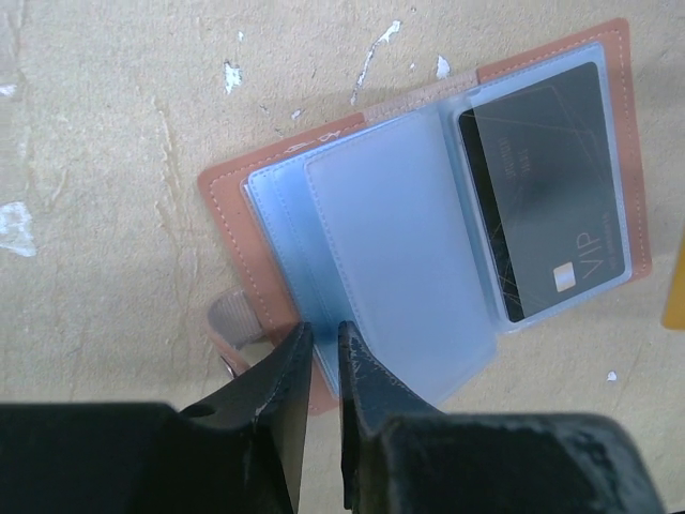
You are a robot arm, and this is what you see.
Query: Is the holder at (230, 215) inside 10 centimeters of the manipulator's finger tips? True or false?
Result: true
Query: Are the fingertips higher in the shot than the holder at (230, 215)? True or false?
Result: False.
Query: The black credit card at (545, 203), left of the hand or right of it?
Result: My answer: right.
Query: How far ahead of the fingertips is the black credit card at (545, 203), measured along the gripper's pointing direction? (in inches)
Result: 1.5 inches along the approach axis.
